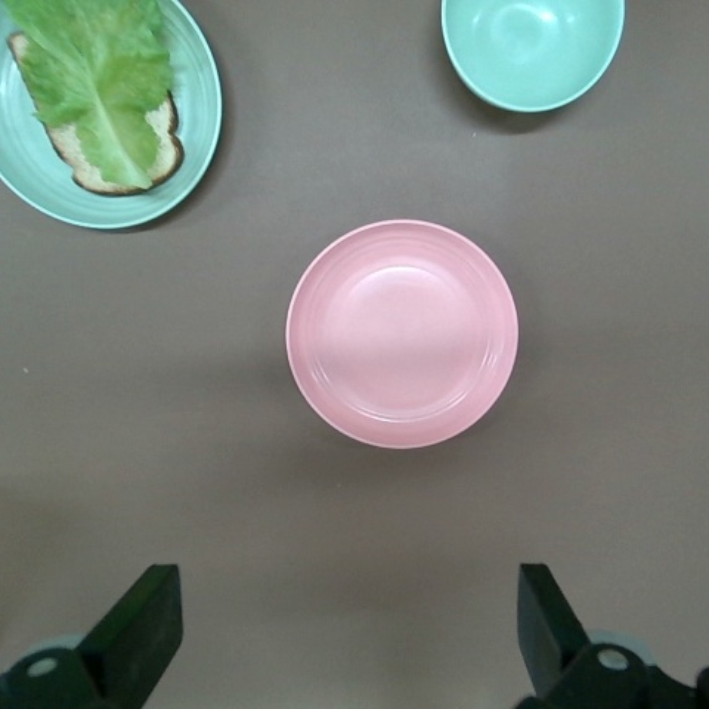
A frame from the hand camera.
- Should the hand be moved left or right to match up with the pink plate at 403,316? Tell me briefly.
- Right, that's it.
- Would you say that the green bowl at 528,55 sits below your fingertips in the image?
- No.
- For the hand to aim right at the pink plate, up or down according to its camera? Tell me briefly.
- Up in the wrist-cam view.
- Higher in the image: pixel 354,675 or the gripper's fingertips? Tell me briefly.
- The gripper's fingertips are higher in the image.
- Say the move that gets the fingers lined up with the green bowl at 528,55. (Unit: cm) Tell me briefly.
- Shift it 12.3 cm right and 28.1 cm up.
